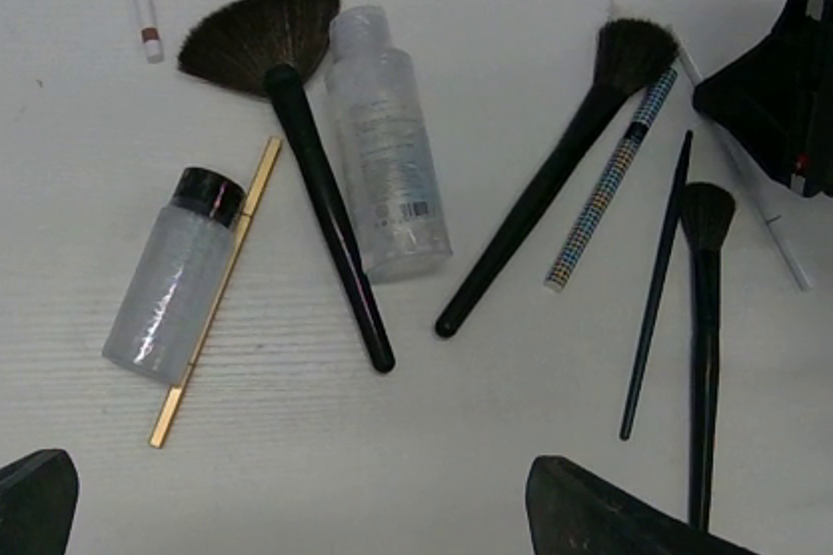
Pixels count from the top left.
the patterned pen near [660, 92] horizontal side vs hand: right
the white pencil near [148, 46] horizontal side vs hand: left
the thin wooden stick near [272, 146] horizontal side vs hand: left
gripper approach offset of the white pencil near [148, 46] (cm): 27
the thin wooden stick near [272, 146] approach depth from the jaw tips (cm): 23
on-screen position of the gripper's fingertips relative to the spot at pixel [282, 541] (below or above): above
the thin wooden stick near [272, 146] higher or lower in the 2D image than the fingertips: higher
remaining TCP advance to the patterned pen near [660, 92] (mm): 277
